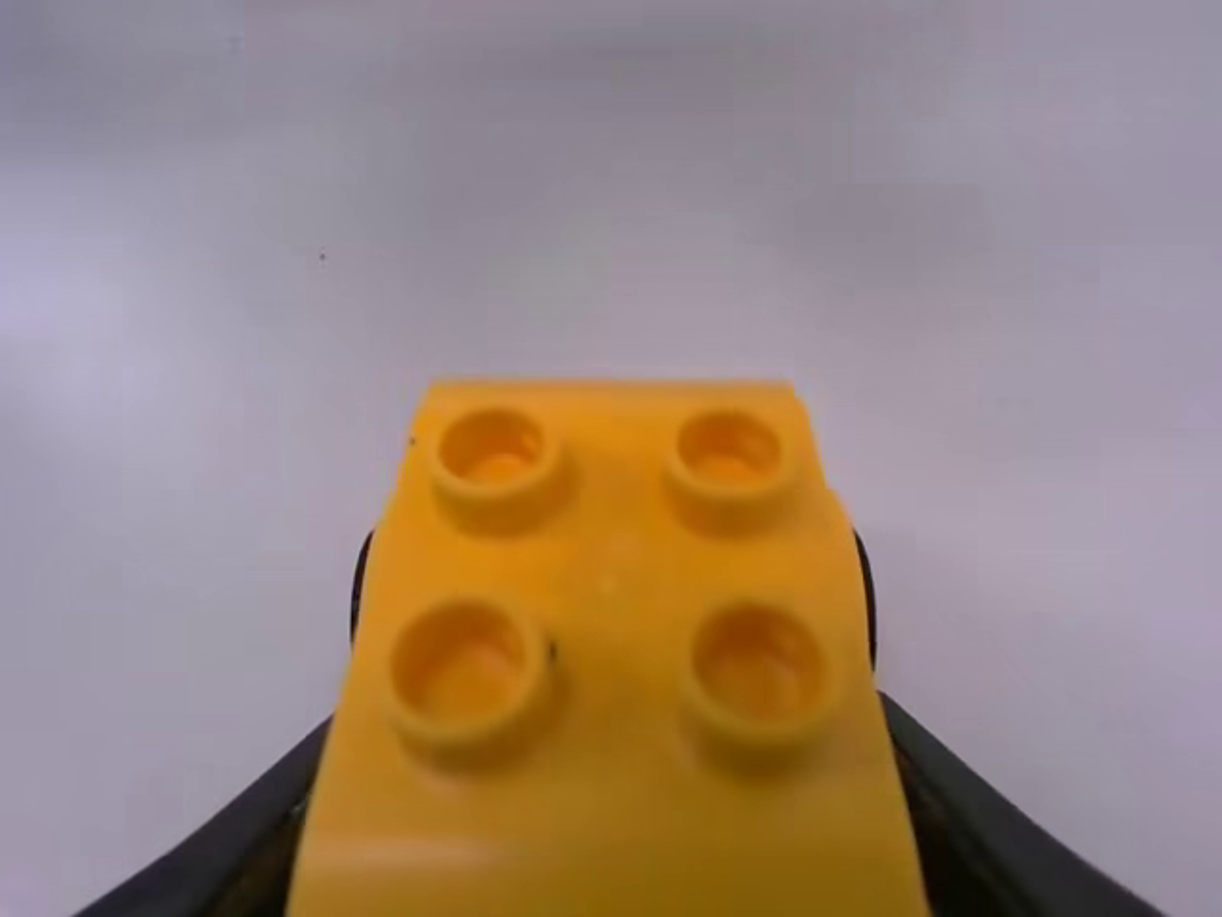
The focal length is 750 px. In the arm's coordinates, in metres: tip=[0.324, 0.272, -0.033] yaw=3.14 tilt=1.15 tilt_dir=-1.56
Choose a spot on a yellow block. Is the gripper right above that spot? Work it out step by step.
Yellow block: pixel (608, 711)
Spot straight below the gripper: (618, 742)
Error right in the picture ≈ 0.001 m
Error up in the picture ≈ -0.010 m (as if seen from straight overhead; perspective puts the point's pixel above the landing spot)
Picture right, in the arm's axes = (cos(yaw), sin(yaw)) = (cos(3.14), sin(3.14)) = (-1.000, 0.002)
Picture up, in the arm's axes = (-sin(yaw), cos(yaw)) = (-0.002, -1.000)
Move = error right × picture right + error up × picture up = 0.001 × (-1.000, 0.002) + (-0.010) × (-0.002, -1.000) = (-0.001, 0.010) m
Target = tip + move = (0.324, 0.272) + (-0.001, 0.010) = (0.323, 0.282) m
Length of the move = √((-0.001)² + 0.010²) = 0.010 m
Lined up (within 0.02 m)? 0.010 < 0.02, so yes
